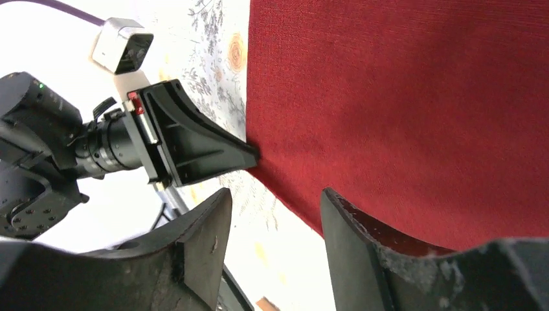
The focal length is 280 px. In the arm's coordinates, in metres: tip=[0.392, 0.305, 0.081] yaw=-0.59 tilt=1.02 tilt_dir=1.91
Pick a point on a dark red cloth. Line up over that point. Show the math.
Dark red cloth: pixel (399, 85)
Where the gripper would land: (360, 163)
Gap right in the image ≈ 0.021 m
Gap up in the image ≈ 0.053 m
Image right, in the arm's axes = (cos(yaw), sin(yaw)) = (cos(-0.59), sin(-0.59)) = (0.831, -0.556)
Image up, in the arm's axes = (-sin(yaw), cos(yaw)) = (0.556, 0.831)
Move = gap right * image right + gap up * image up = 0.021 * (0.831, -0.556) + 0.053 * (0.556, 0.831) = (0.047, 0.032) m
New position = tip + move = (0.392, 0.305) + (0.047, 0.032) = (0.439, 0.337) m
Length of the move = sqrt(0.047^2 + 0.032^2) = 0.057 m
Lined up already (within 0.02 m)? 0.057 >= 0.02, so no
